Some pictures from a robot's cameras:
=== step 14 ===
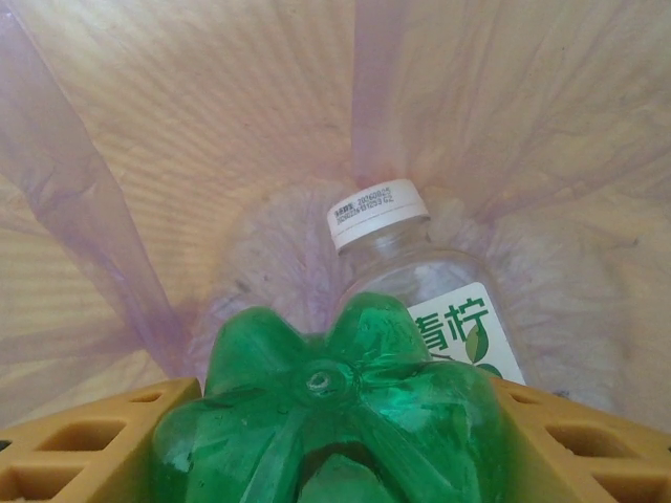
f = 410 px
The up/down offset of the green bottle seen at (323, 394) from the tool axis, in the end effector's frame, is 0.8 inches up.
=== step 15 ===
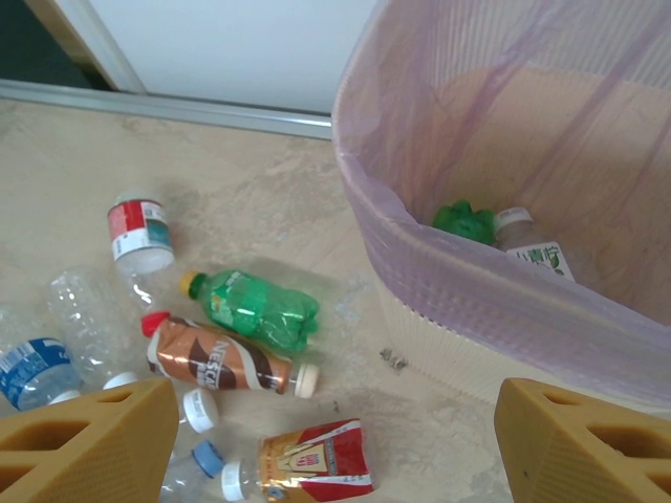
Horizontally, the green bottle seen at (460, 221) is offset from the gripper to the right.
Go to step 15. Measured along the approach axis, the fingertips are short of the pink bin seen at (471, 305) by 2.7 inches.
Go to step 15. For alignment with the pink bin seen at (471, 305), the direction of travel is right.
